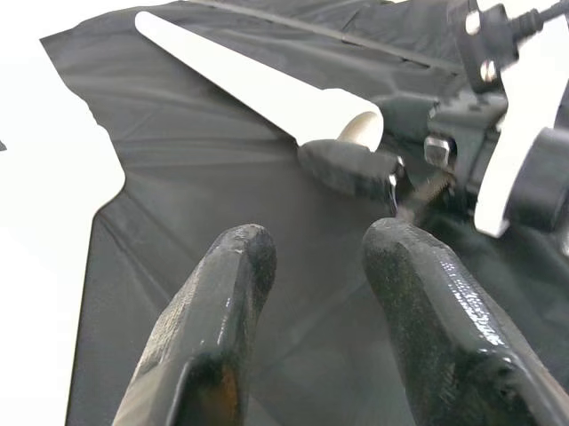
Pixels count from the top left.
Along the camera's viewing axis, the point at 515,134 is 15 cm out.
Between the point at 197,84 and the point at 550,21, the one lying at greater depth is the point at 197,84.
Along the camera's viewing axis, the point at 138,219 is 25 cm out.
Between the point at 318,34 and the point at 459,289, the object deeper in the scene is the point at 318,34.
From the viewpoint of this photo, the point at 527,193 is 14 cm away.
